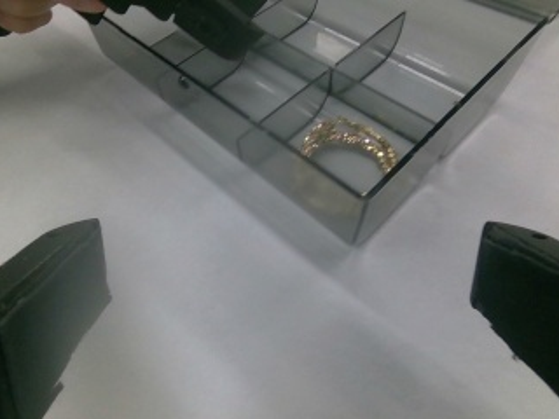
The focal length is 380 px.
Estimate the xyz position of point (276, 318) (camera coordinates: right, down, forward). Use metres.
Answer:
(-0.001, 0.041, 0.142)

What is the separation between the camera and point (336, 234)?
15.3cm

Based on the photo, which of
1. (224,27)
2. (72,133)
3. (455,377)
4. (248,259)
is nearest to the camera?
(455,377)

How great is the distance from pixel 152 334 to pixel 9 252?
0.260 feet

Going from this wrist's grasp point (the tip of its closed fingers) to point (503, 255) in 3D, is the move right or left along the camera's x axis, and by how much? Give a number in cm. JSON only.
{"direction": "right", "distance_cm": 4.2}

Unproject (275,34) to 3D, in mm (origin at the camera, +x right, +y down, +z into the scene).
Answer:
(-3, -107, 231)

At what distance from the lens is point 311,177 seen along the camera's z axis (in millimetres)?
128

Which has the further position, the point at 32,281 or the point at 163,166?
the point at 163,166

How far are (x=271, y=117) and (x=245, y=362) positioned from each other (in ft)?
0.386

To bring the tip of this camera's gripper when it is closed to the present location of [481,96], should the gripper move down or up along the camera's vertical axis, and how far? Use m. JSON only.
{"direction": "up", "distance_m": 0.051}

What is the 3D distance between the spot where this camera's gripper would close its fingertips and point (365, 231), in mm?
42

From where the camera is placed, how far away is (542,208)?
0.538 ft

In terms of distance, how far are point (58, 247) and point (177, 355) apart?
7.8cm

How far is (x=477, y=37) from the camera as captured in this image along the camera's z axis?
0.221m

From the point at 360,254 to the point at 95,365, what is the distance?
0.109 m

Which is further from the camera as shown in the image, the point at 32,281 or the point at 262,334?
the point at 262,334

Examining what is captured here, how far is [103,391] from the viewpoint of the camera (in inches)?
5.09

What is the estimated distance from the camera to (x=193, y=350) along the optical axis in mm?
136

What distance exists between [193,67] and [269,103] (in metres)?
0.056

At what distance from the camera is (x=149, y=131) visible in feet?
0.635

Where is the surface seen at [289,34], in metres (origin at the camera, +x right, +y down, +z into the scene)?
(0.006, -0.107, 0.231)

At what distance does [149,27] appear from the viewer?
24.3 centimetres

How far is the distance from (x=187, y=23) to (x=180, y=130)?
50 mm

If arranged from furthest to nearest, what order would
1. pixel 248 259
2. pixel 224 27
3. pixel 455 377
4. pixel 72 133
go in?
pixel 72 133
pixel 224 27
pixel 248 259
pixel 455 377

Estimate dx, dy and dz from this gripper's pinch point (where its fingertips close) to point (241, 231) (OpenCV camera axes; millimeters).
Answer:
(-17, 3, 49)

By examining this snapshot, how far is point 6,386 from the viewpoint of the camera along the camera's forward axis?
0.054m
